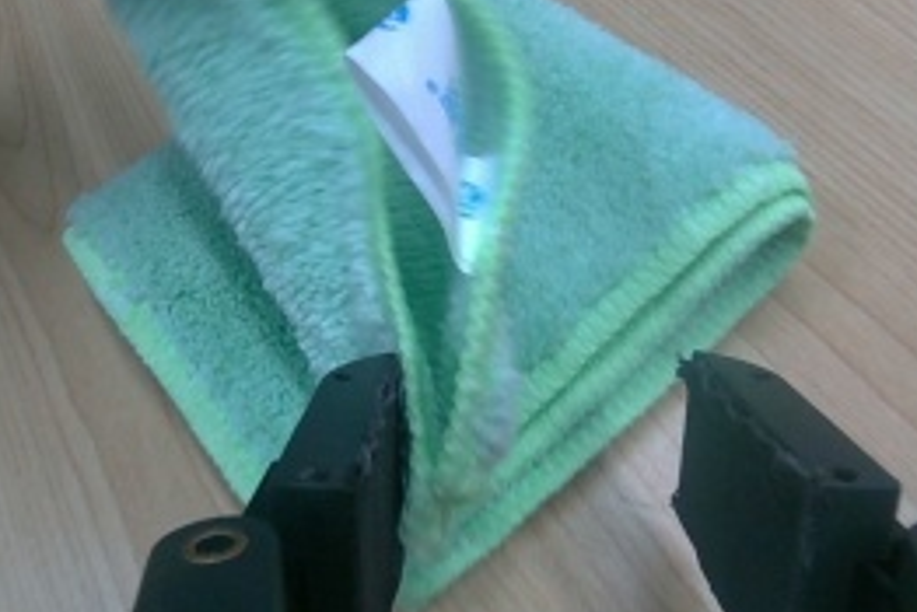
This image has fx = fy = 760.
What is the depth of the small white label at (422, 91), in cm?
9.3
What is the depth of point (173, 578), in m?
0.063
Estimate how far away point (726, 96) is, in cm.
17.8
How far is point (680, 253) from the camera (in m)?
0.130
